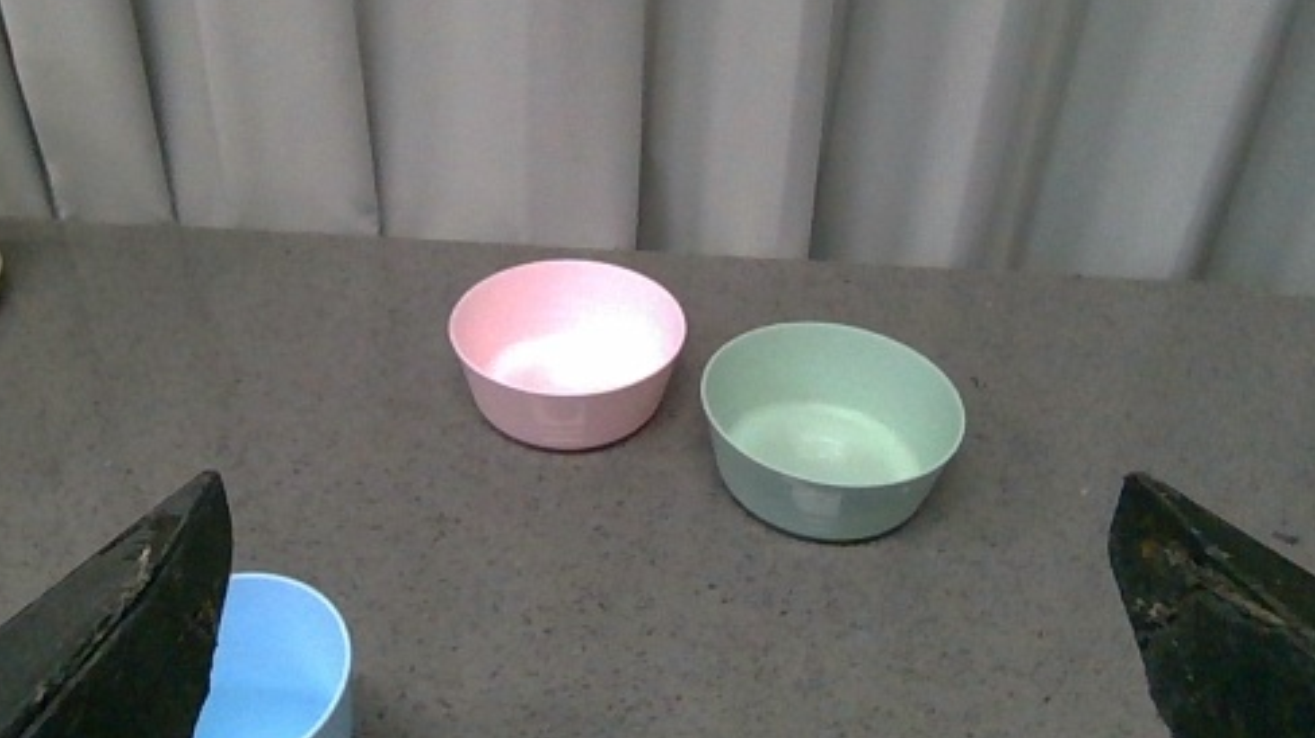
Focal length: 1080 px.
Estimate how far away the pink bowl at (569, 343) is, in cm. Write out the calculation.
True size ≈ 11.2 cm
Edges: (459, 354), (677, 354)
Size in the image = 677 − 459 = 218 px
Distance from the camera = focal length × true size / size in the image = 1080 × 11.2 / 218 = 55.5 cm
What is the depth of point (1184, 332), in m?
0.616
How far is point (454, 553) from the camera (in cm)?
46.8
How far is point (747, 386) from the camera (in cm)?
53.1
